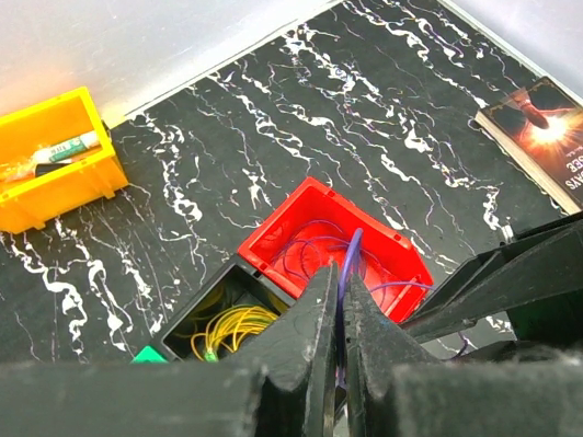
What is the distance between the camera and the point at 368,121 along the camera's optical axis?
0.67 meters

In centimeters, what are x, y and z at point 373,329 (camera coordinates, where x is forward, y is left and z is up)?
(9.1, -1.6, -2.1)

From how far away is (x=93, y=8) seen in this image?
59.1cm

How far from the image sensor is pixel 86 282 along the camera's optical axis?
0.59 metres

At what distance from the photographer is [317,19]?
77.0 centimetres

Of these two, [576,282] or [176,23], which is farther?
[176,23]

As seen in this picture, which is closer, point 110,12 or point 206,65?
point 110,12

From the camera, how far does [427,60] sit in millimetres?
712

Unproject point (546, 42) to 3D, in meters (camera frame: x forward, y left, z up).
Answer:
(0.698, -0.399, 0.277)

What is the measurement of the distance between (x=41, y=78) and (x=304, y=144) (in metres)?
0.33

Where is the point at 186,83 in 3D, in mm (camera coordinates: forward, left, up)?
(722, 152, 199)

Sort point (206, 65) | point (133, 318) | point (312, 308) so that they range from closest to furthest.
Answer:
point (312, 308)
point (133, 318)
point (206, 65)

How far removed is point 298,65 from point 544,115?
1.210ft

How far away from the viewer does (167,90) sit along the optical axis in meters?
0.71

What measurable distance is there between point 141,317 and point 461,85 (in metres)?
0.54

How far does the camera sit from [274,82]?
71.2cm

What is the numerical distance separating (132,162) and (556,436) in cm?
68.1

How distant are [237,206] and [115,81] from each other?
249 millimetres

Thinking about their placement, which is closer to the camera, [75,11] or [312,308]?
[312,308]

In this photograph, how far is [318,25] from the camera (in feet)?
2.50

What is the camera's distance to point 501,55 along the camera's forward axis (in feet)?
2.33

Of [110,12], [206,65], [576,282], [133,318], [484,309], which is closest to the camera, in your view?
[576,282]

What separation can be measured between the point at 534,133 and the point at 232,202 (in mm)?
421
